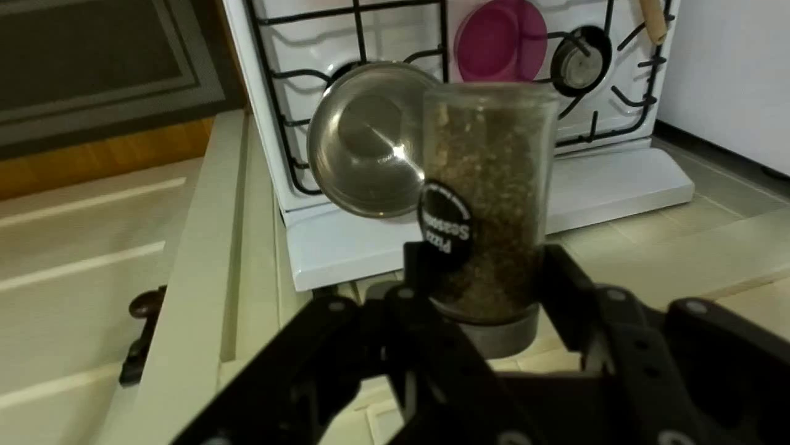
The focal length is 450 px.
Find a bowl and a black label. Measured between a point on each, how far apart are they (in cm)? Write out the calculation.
Bowl: pixel (366, 122), depth: about 53.8 cm
Black label: pixel (442, 209), depth: about 14.0 cm
Difference across the image: about 12.7 cm
Depth difference = 53.8 - 14.0 = 39.8 cm
Total distance = sqrt(difference across the image^2 + depth difference^2) = sqrt(12.7^2 + 39.8^2) = 41.8 cm
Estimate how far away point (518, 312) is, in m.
0.148
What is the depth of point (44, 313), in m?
0.884
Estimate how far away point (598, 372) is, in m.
0.104
